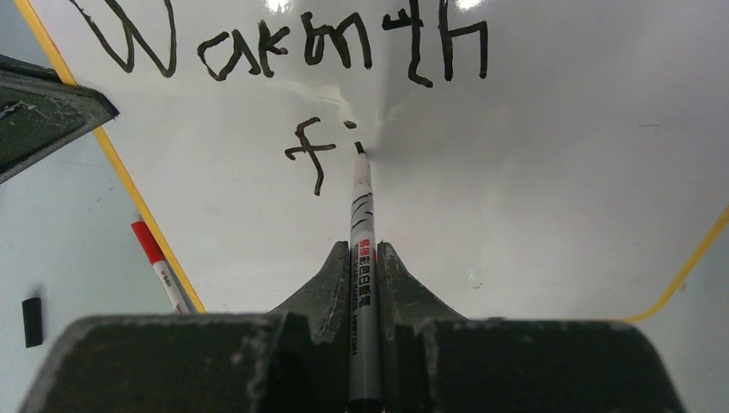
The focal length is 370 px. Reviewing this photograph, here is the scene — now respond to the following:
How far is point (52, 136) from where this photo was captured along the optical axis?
0.181 meters

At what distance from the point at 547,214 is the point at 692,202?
0.263ft

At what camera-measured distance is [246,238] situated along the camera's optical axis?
0.238m

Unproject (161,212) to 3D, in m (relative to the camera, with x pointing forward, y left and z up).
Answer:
(0.225, 0.126, -0.003)

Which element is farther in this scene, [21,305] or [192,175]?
[21,305]

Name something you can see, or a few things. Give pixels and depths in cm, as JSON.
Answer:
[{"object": "black marker", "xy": [364, 259], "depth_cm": 11.9}]

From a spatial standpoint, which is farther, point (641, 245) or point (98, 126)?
point (641, 245)

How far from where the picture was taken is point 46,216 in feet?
1.121

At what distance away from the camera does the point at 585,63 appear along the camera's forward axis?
0.538ft

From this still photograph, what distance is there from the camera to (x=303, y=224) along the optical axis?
229 mm

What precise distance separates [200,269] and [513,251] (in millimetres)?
212

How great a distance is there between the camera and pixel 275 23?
6.17 inches

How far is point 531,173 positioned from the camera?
20.2 cm

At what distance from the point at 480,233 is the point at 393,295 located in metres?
0.156

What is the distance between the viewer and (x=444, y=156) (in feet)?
0.644

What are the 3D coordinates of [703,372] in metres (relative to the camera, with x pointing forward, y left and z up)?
(0.296, -0.272, -0.133)

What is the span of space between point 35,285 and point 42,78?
0.257m

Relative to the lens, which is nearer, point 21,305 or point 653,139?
point 653,139
